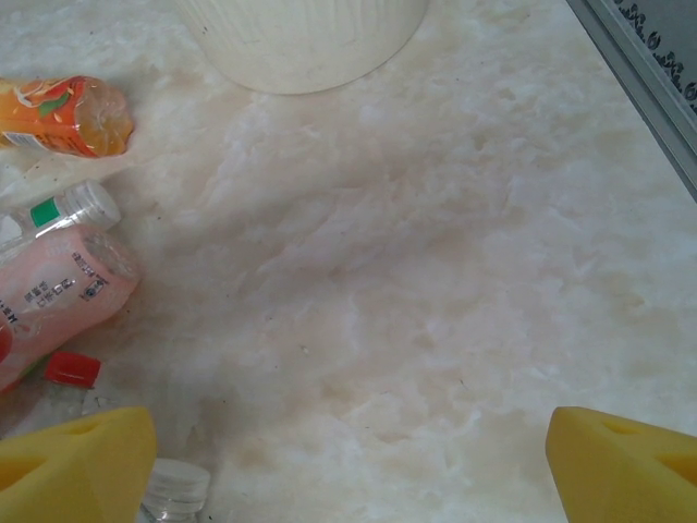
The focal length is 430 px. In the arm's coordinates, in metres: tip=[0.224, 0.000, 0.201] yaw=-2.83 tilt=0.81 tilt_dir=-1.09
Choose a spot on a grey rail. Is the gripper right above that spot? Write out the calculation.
Grey rail: at (643, 65)
Where the gripper would land: (401, 422)
Gap right in the picture: about 0.223 m
Gap up in the picture: about 0.291 m
Picture right, in the arm's axes = (cos(yaw), sin(yaw)) = (cos(-2.83), sin(-2.83)) = (-0.952, -0.307)
Picture up, in the arm's axes = (-sin(yaw), cos(yaw)) = (0.307, -0.952)
Move = gap right * picture right + gap up * picture up = 0.223 * (-0.952, -0.307) + 0.291 * (0.307, -0.952) = (-0.123, -0.345) m
Target = tip + move = (0.224, 0.000) + (-0.123, -0.345) = (0.101, -0.345) m
Distance to move = sqrt((-0.123)^2 + (-0.345)^2) = 0.366 m
Lined up (within 0.02 m)? 0.366 >= 0.02, so no
